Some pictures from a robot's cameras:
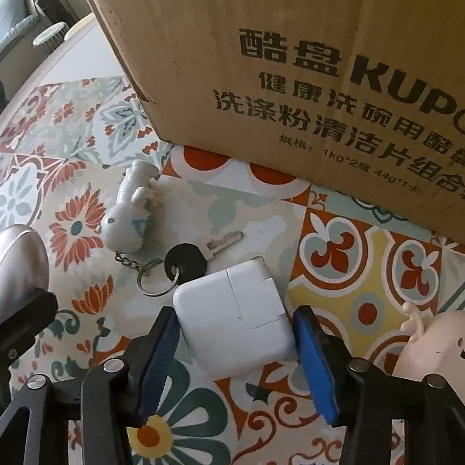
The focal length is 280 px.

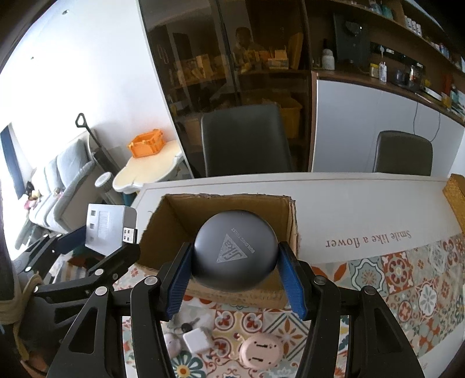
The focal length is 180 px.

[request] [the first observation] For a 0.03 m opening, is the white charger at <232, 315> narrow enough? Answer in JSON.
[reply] {"answer": false}
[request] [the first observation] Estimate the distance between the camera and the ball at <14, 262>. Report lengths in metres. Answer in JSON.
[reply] {"answer_m": 0.099}
